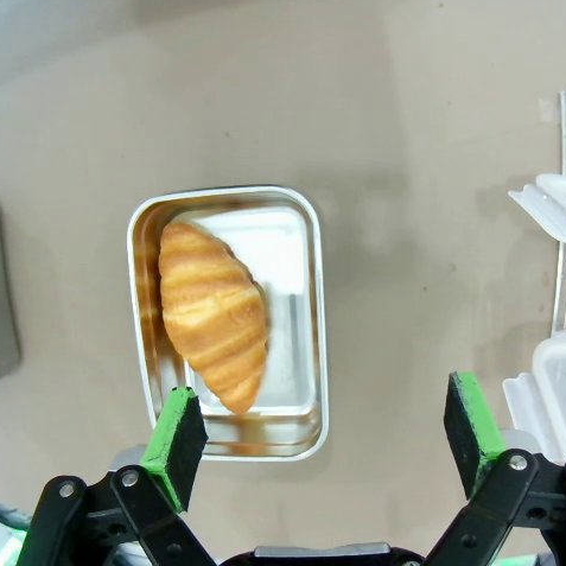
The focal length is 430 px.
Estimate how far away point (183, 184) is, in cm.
31.2
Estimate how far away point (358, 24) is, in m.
0.284
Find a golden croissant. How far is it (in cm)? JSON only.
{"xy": [214, 310], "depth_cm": 27.7}
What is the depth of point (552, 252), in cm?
30.2
